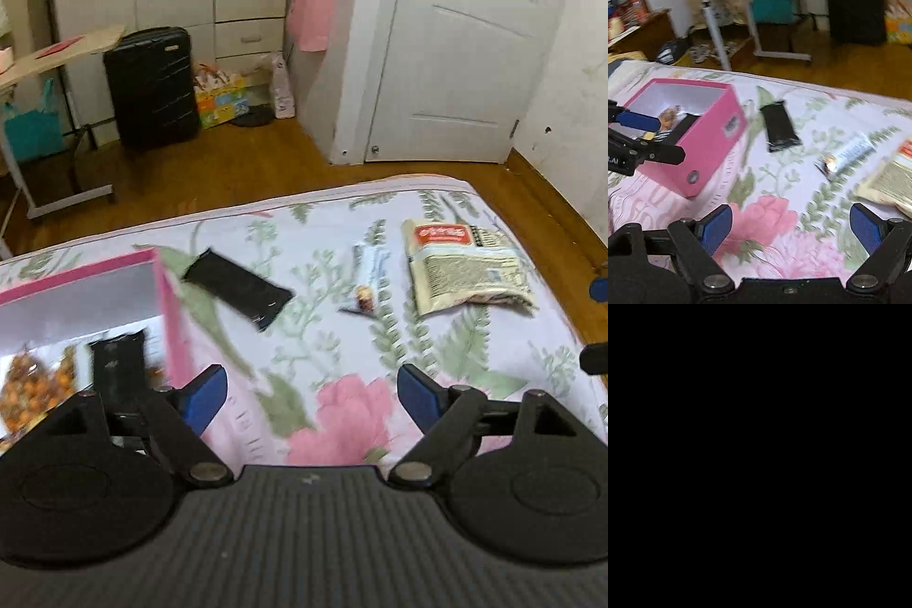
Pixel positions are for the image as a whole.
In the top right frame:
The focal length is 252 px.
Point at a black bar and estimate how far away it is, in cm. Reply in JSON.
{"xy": [780, 124], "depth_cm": 49.9}
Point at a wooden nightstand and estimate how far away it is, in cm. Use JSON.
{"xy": [638, 30], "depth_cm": 115.5}
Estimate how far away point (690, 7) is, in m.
1.69
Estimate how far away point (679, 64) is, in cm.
131.8
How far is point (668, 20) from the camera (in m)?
1.30
